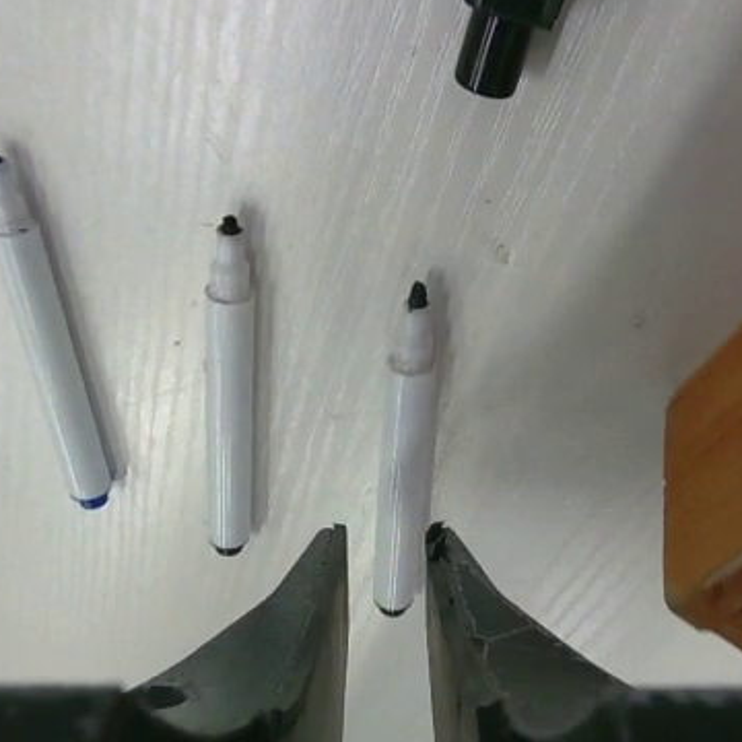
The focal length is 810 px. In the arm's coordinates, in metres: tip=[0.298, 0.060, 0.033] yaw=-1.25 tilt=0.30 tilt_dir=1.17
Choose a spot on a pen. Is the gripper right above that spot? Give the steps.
Pen: at (15, 233)
Where the gripper would land: (411, 465)
Gap right in the image ≈ -0.073 m
Gap up in the image ≈ 0.046 m
Image right, in the arm's axes = (cos(yaw), sin(yaw)) = (cos(-1.25), sin(-1.25)) = (0.315, -0.949)
Image up, in the arm's axes = (-sin(yaw), cos(yaw)) = (0.949, 0.315)
Move = gap right × image right + gap up × image up = -0.073 × (0.315, -0.949) + 0.046 × (0.949, 0.315) = (0.021, 0.084) m
New position = tip + move = (0.298, 0.060) + (0.021, 0.084) = (0.319, 0.144) m
Distance to move = √(0.021² + 0.084²) = 0.087 m
Lined up (within 0.02 m)? 0.087 ≥ 0.02, so no
